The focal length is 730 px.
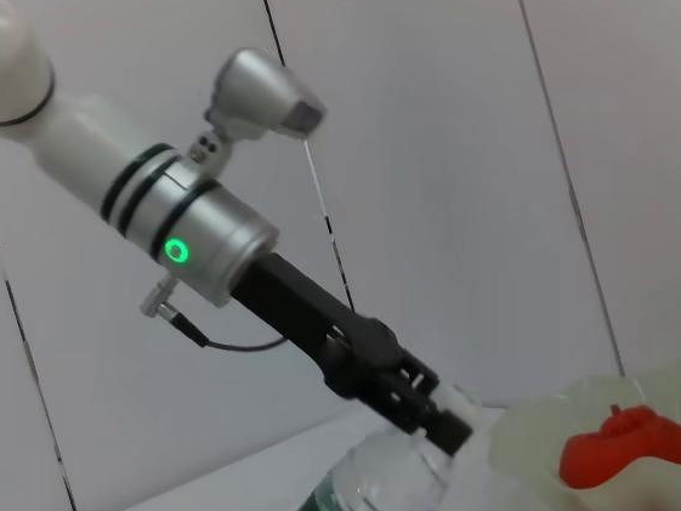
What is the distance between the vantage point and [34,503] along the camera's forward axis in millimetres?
812

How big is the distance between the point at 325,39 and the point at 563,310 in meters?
0.466

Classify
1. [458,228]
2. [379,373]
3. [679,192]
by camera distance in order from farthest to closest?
[458,228] > [679,192] > [379,373]

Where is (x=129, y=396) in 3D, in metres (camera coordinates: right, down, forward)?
(-0.251, 0.167, 0.873)

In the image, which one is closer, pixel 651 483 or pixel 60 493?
pixel 651 483

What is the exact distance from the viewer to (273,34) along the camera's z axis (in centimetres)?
101.2

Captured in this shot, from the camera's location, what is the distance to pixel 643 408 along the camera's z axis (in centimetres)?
48.6

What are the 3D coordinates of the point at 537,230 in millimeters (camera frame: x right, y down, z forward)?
(193, -25, 726)

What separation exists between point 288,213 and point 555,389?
42.3 centimetres

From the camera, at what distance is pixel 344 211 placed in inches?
39.28

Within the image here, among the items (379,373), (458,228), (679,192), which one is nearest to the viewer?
(379,373)

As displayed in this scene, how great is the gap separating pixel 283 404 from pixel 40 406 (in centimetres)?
29.3

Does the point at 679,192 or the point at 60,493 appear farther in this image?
the point at 60,493

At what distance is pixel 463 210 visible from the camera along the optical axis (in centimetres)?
80.8

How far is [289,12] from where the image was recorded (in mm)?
1004

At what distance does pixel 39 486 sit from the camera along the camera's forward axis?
32.14 inches

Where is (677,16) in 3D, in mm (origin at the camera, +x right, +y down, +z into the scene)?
(255, -181, 566)

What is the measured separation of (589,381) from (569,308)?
0.403 ft

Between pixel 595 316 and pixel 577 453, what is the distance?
0.238 metres

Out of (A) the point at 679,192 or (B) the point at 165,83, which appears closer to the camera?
(A) the point at 679,192

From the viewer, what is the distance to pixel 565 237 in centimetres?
70.1

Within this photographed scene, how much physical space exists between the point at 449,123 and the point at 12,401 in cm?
56.7

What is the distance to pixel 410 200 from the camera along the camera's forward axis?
878 millimetres
